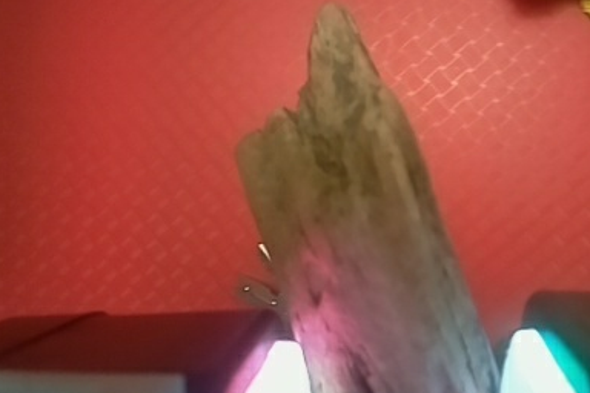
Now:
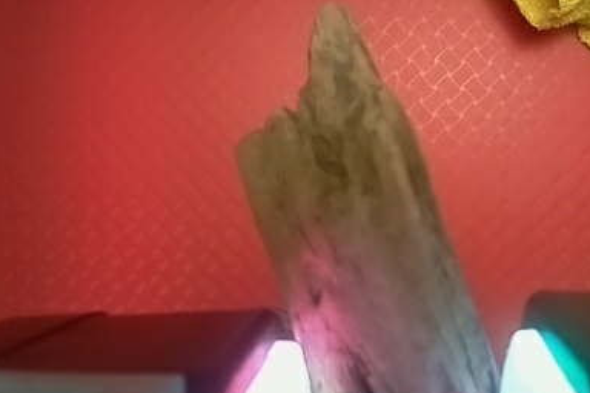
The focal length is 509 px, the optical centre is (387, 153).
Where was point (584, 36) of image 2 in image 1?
[587, 5]
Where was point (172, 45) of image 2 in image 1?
out of view
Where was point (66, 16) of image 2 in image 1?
out of view
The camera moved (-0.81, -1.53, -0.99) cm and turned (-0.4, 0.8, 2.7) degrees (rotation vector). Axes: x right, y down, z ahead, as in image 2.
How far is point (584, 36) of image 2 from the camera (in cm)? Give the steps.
Match in image 1: (587, 5)
Lens distortion: small
Corrected for the turn = (587, 5) rotated by (0.4, -0.8, -2.7) degrees = (572, -7)
Shift in y = -7 − 36 = -43 px
Pixels from centre = -7 − 153 = -160 px
Depth = (focal length × move down − pixels from centre × move ahead) ÷ shift = (509 × (-1.53) − (-160) × (-0.99)) ÷ (-43) = (-778.77 − 158.4) ÷ (-43) = -937.17 ÷ (-43) = 21.8 cm
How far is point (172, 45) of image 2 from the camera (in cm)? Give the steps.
Match in image 1: out of view, so can't triangulate
Depth ≈ 22.2 cm
